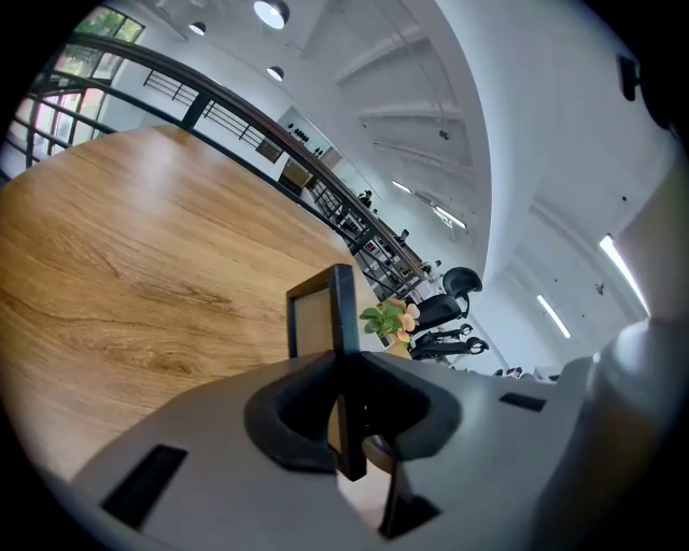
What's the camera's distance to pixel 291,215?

0.573 m

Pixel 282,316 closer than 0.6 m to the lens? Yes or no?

yes

